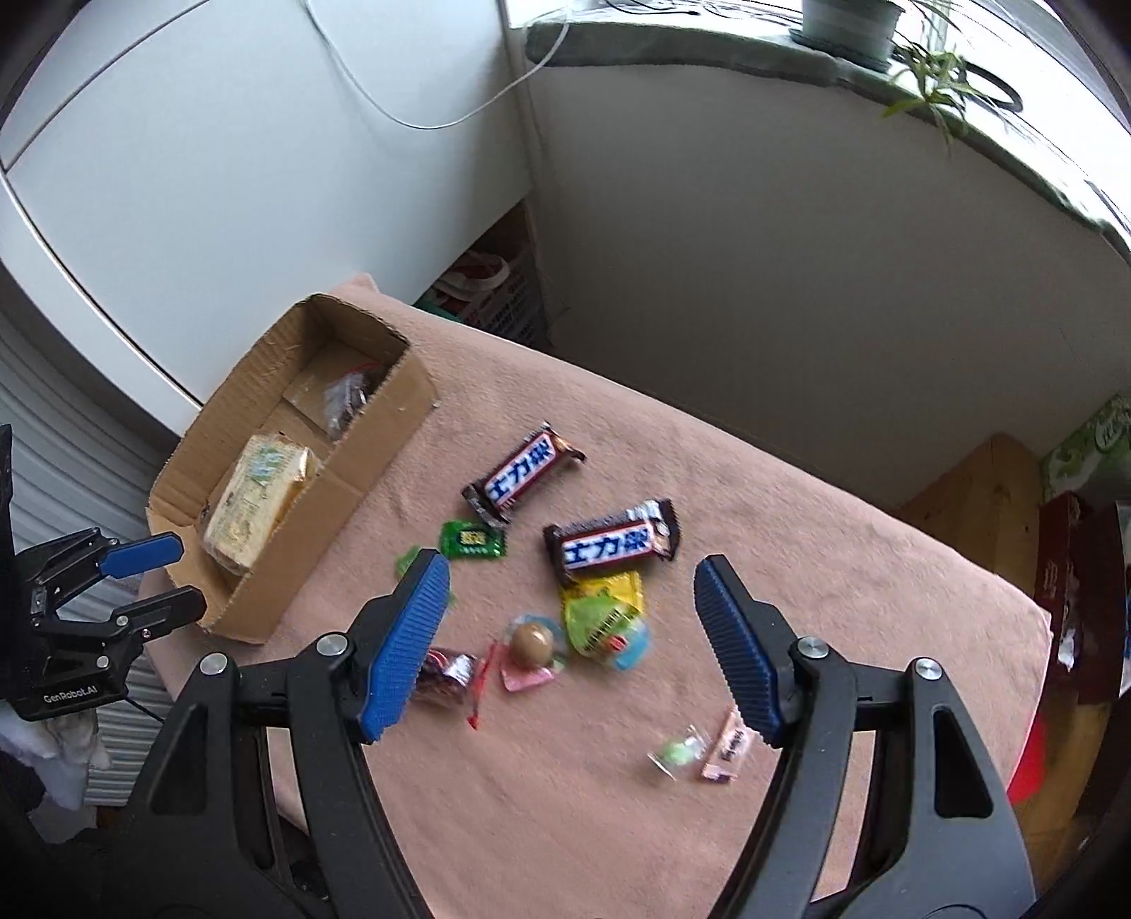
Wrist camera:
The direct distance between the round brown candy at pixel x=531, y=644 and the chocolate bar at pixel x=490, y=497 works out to 3.7 inches.
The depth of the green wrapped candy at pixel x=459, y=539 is 10.7 inches.
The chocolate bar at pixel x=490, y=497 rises 0.8 inches from the table.
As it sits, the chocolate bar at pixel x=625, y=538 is 0.8 inches tall.
